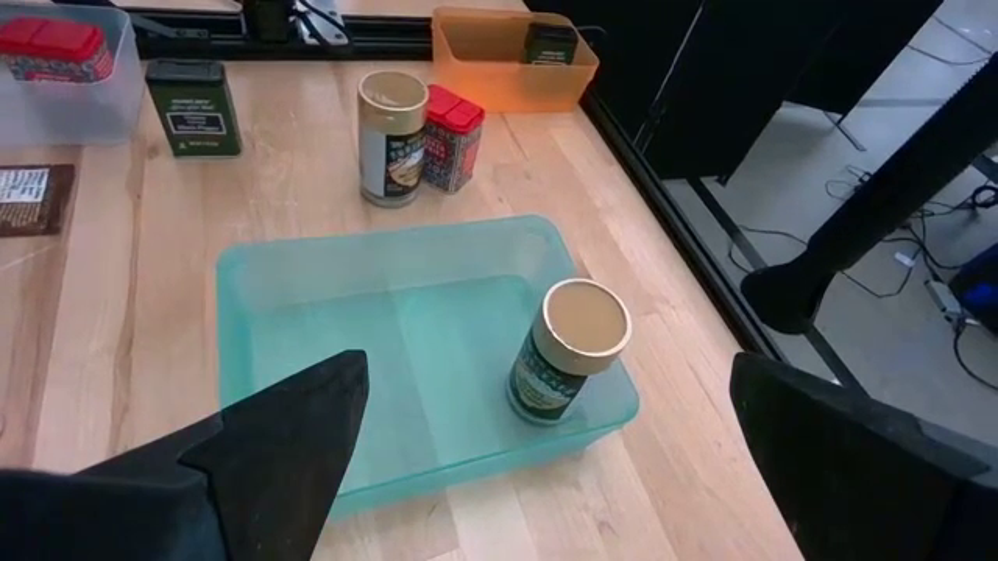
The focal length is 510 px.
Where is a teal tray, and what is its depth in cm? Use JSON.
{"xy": [421, 295], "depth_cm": 43.2}
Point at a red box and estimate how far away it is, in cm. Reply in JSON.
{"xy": [53, 49], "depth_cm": 40.3}
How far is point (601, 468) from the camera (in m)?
0.372
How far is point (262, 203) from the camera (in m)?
0.458
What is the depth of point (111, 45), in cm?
47.9
